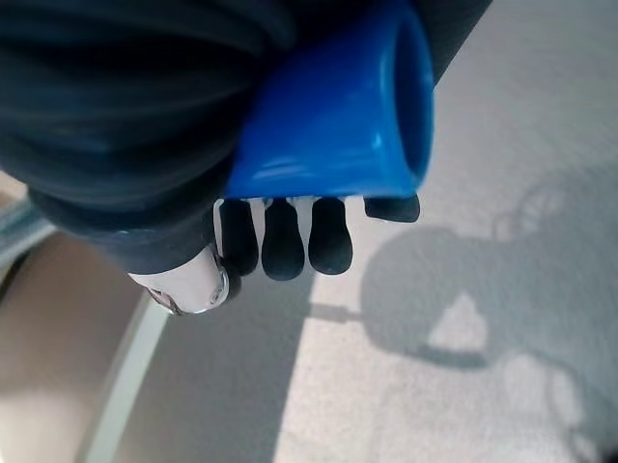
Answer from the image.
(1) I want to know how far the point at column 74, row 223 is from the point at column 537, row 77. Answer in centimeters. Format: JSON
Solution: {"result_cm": 47}
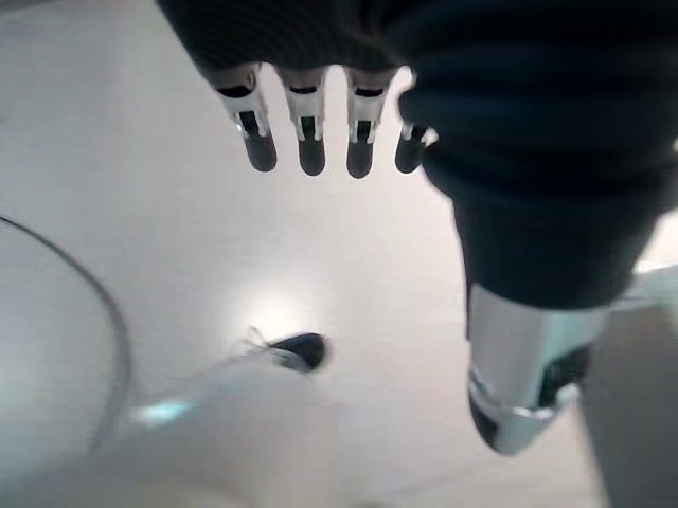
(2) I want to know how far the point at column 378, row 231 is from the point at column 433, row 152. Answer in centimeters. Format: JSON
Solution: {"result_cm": 47}
